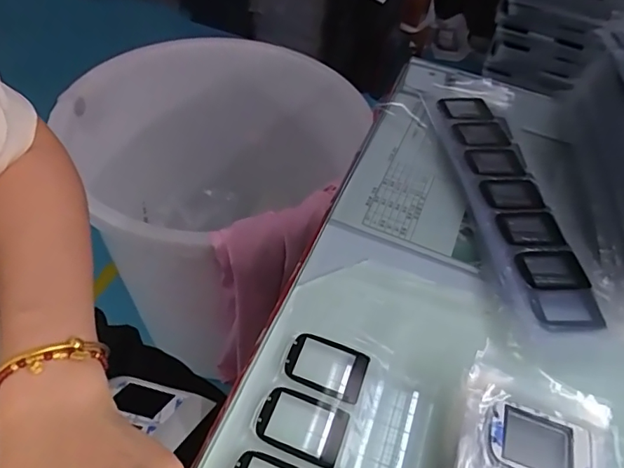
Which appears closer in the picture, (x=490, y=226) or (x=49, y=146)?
(x=49, y=146)

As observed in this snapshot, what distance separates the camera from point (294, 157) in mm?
1012

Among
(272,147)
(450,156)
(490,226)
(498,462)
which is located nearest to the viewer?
(498,462)

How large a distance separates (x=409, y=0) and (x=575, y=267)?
1.918 metres

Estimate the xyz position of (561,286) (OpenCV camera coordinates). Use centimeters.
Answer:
(18.9, 4.0, 37.0)

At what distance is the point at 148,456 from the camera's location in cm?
23.5

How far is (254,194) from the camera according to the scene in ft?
3.589

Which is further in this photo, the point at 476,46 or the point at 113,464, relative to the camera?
the point at 476,46

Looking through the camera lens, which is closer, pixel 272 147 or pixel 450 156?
pixel 450 156

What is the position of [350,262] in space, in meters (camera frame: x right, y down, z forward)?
(0.030, 0.022, 0.385)

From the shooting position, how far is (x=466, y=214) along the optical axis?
0.430 meters

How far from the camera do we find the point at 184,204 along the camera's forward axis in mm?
1191

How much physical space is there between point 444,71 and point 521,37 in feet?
6.148

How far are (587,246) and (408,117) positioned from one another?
0.206m

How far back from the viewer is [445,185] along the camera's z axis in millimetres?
447

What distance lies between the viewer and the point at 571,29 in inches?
84.39

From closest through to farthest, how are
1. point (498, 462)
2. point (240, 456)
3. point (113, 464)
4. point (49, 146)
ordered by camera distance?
point (113, 464)
point (498, 462)
point (240, 456)
point (49, 146)

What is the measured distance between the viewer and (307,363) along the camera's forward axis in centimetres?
31.8

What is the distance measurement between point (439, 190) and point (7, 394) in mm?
356

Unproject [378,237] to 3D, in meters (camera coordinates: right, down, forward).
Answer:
(0.055, 0.003, 0.405)

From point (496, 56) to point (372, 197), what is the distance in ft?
7.119

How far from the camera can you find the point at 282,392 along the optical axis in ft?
1.001

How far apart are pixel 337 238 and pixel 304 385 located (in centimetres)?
13.0
